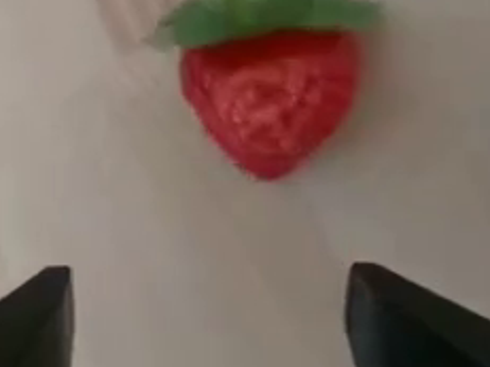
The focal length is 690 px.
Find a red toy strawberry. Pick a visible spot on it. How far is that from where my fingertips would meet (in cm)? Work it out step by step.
Where the fingertips would meet: at (209, 292), depth ≈ 10.9 cm
Red toy strawberry: at (264, 30), depth ≈ 11.1 cm
Forward = object depth - fingertip depth = 11.1 - 10.9 = 0.2 cm
Right of the fingertips ≈ 0.9 cm
Down from the fingertips ≈ -4.2 cm
Straight-line distance = √(forward² + right² + down²) = √(0.2² + 0.9² + (-4.2)²) = 4.3 cm
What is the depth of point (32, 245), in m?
0.184
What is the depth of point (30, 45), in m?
0.172
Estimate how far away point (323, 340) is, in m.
0.141
